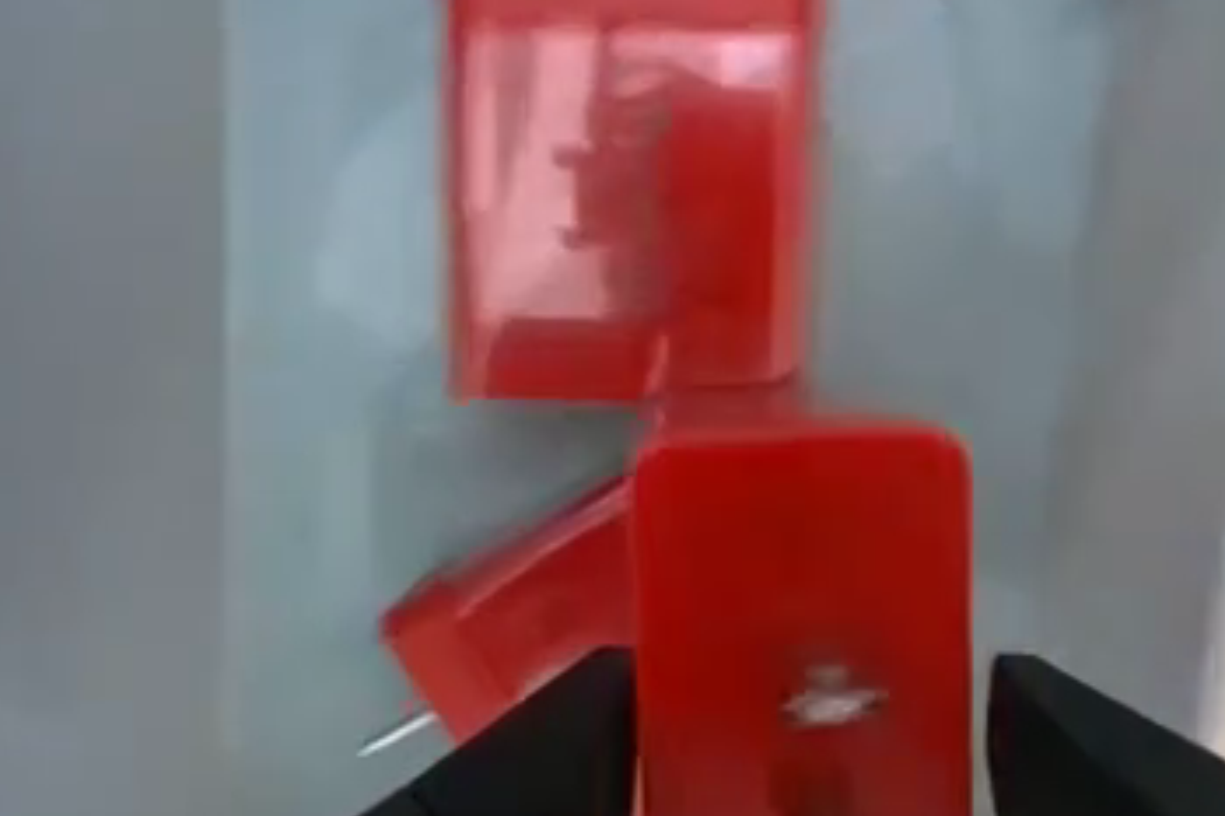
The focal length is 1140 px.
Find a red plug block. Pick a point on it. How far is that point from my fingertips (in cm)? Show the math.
Where the fingertips would meet: at (808, 700), depth ≈ 11.0 cm
Red plug block: at (628, 40), depth ≈ 13.0 cm
Forward = object depth - fingertip depth = 13.0 - 11.0 = 2.0 cm
Right of the fingertips ≈ -1.9 cm
Down from the fingertips ≈ -7.2 cm
Total distance = √(forward² + right² + down²) = √(2.0² + (-1.9)² + (-7.2)²) = 7.7 cm
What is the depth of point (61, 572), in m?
0.134
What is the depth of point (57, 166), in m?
0.125
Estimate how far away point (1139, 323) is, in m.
0.168
